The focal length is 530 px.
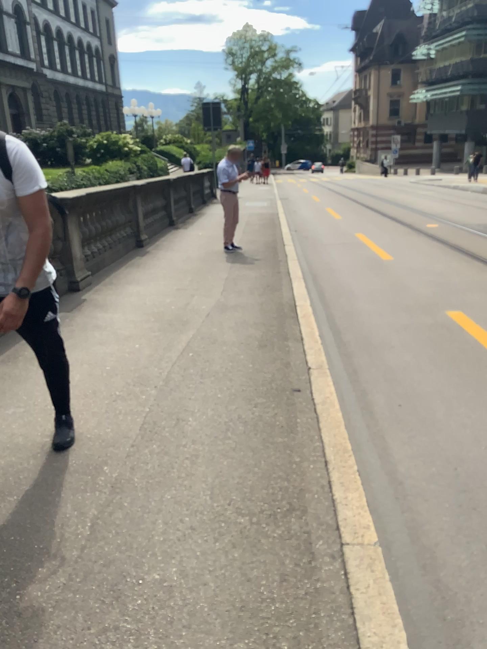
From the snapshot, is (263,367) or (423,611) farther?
(263,367)

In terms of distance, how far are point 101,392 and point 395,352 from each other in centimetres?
226

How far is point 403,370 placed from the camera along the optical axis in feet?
12.7

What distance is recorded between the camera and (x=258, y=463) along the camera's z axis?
2.59 m

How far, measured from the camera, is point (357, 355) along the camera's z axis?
4.22 m

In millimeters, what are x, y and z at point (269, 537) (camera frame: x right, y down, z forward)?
(103, 858, 2084)

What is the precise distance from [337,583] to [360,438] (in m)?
1.19

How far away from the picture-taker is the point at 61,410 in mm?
2752

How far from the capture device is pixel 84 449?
272 cm

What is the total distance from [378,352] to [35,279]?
9.07ft

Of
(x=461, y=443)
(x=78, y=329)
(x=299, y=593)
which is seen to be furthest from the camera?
(x=78, y=329)

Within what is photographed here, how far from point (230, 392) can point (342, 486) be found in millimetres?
1116

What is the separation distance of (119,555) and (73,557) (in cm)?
17

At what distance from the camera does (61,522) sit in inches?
85.8

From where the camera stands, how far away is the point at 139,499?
7.62 ft

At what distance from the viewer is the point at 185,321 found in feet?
15.6

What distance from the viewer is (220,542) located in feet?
6.76

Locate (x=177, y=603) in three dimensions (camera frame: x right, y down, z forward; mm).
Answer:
(-217, 955, 1785)

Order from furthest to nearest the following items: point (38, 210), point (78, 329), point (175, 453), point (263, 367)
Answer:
point (78, 329) > point (263, 367) > point (175, 453) > point (38, 210)

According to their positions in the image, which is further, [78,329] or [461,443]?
[78,329]

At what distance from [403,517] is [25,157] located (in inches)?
87.1

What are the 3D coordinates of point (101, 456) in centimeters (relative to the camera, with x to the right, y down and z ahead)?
(-70, 69, 265)

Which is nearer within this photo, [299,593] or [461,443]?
[299,593]
